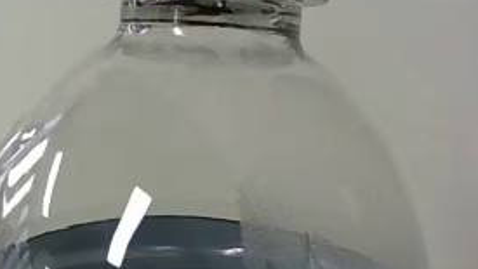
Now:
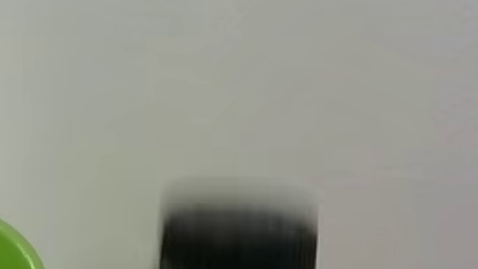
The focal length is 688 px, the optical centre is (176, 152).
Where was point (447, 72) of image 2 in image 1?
[447, 200]
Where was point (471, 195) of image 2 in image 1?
out of view
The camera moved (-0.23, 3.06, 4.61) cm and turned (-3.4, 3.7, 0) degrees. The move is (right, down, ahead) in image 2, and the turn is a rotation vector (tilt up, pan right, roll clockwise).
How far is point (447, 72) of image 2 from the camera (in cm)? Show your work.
In image 1: (447, 200)
Lens distortion: small
Without the rotation = (447, 200) rotated by (3.4, -3.7, 0) degrees = (396, 158)
Disparity in y = 158 - 72 = 86 px
Pixels from centre = 158 - 152 = 6 px
Depth = (focal length * move down - pixels from centre * move ahead) / disparity = (688 * 3.06 - 6 * 4.61) / 86 = (2105.28 - 27.66) / 86 = 2077.62 / 86 = 24.2 cm
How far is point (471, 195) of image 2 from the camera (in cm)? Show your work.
In image 1: out of view, so can't triangulate
Estimated depth: about 24.5 cm
